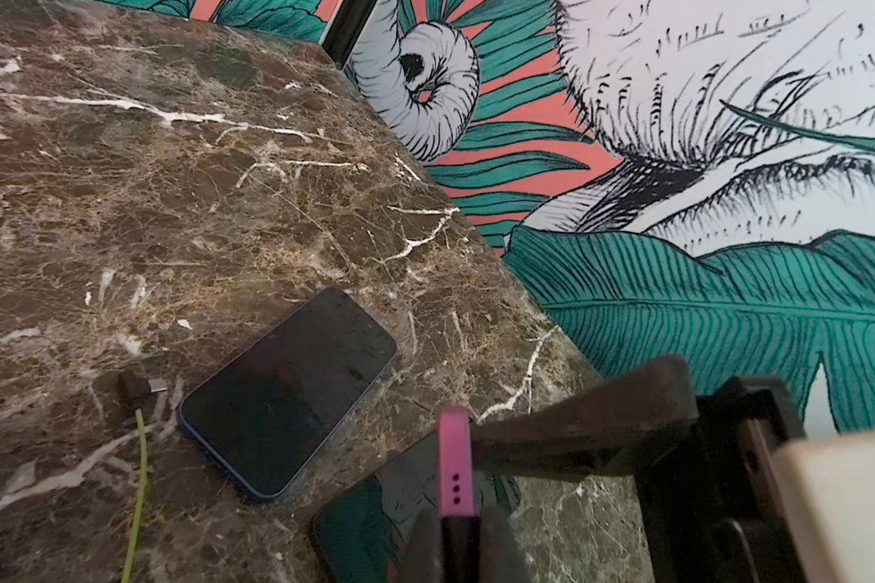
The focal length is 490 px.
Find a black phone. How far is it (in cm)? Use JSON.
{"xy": [260, 415], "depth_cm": 28.1}
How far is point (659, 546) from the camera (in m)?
0.168
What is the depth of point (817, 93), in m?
0.463
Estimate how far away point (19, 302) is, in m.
0.252
